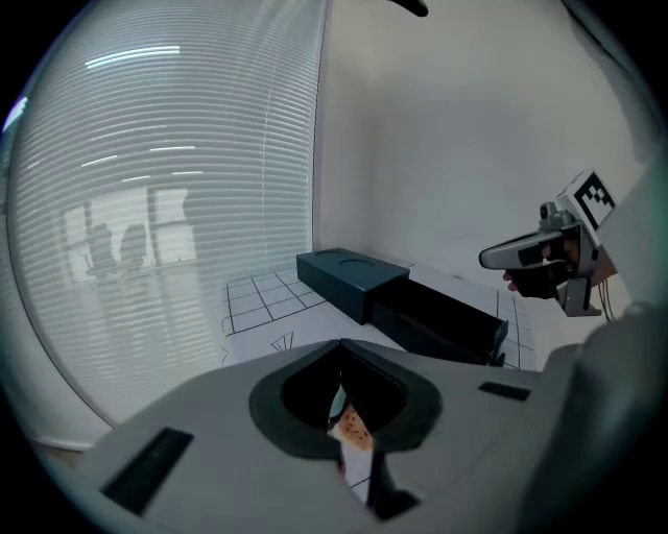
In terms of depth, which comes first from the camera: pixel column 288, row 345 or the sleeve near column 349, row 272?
Of pixel column 288, row 345 and the sleeve near column 349, row 272, the shallower in depth is pixel column 288, row 345.
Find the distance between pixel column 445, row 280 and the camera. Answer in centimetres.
Pixel column 445, row 280 sits 42.1 cm from the camera.
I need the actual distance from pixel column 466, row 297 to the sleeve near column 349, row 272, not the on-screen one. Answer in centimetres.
The distance separating pixel column 466, row 297 and the sleeve near column 349, row 272 is roughly 30.7 cm.
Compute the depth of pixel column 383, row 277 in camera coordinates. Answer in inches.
Pixel column 383, row 277 lies at roughly 10.7 in from the camera.
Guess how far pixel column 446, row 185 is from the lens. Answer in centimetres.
The estimated depth of pixel column 446, row 185 from the camera is 41.3 cm.
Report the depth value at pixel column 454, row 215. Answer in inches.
In camera coordinates, pixel column 454, row 215 has a depth of 16.4 in.
